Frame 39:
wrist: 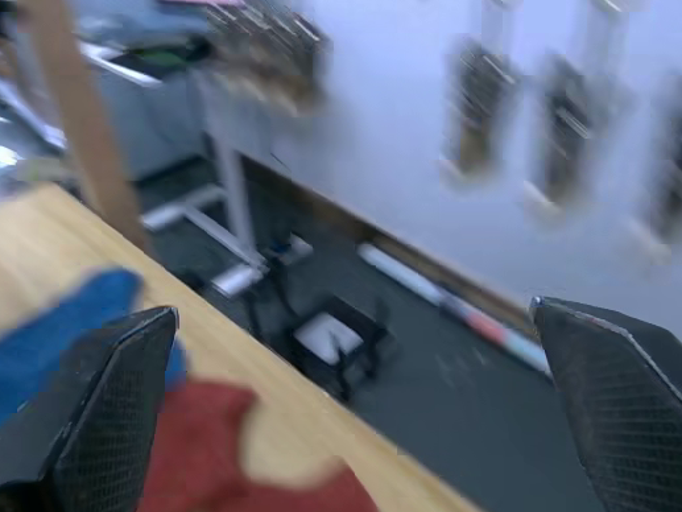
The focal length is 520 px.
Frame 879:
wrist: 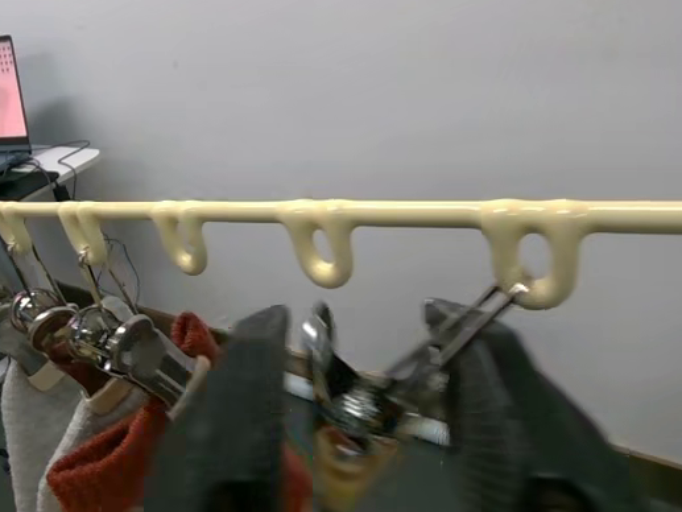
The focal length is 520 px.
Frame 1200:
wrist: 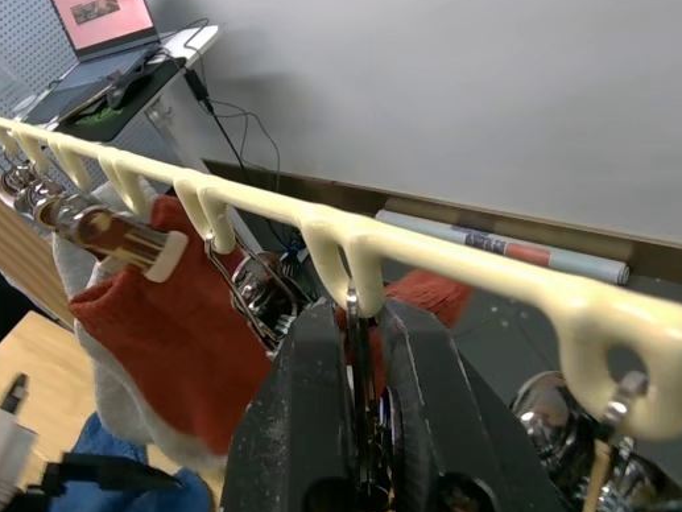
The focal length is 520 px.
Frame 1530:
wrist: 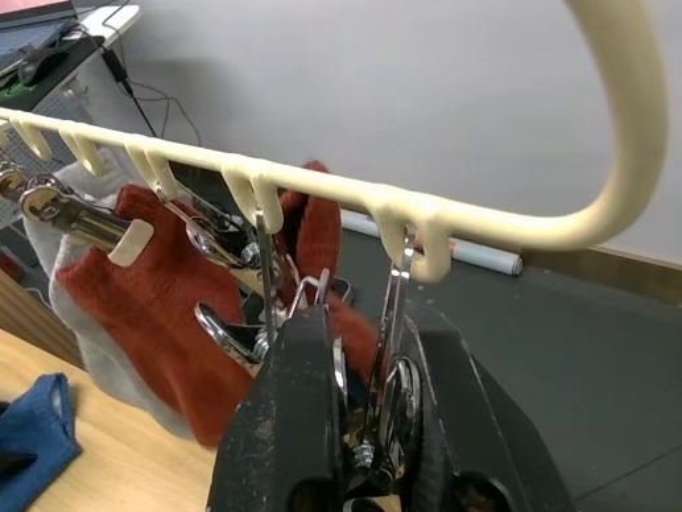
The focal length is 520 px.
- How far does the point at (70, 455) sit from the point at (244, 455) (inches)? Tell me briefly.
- roughly 14.8 inches
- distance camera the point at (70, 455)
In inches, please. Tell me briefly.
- It's 14.3 inches away.
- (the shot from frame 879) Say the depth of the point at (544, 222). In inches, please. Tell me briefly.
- Somewhere near 3.6 inches.
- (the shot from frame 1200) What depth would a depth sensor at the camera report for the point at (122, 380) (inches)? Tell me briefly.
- Depth: 9.1 inches.
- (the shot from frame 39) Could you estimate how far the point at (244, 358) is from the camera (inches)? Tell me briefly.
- The depth is 14.7 inches.
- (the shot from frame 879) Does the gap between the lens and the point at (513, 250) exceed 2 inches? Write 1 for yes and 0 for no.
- 1
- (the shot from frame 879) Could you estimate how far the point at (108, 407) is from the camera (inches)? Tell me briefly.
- The point at (108, 407) sits about 6.1 inches away.
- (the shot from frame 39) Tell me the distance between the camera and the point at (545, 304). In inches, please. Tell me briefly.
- Looks like 4.2 inches.
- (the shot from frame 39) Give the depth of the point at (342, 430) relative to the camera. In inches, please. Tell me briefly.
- 13.0 inches, roughly.
